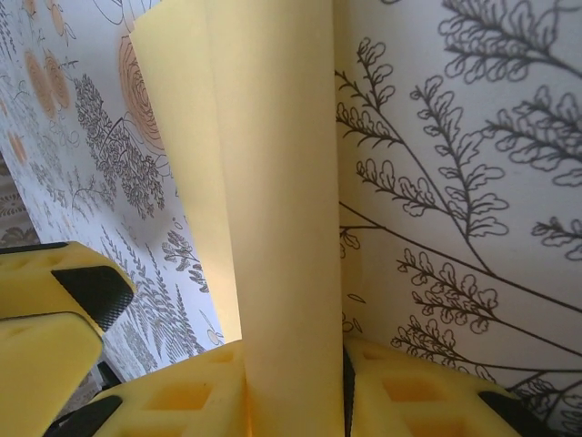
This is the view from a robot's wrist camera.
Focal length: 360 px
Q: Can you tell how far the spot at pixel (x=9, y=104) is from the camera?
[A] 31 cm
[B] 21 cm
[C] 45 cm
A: A
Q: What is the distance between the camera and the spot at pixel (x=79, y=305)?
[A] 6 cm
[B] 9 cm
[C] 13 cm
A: C
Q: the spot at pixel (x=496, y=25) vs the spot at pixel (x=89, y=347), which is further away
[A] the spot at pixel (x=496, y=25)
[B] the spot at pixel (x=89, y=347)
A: B
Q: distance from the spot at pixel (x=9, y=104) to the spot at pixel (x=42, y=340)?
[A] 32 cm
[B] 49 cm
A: A
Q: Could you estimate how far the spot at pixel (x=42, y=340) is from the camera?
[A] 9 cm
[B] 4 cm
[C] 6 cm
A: A
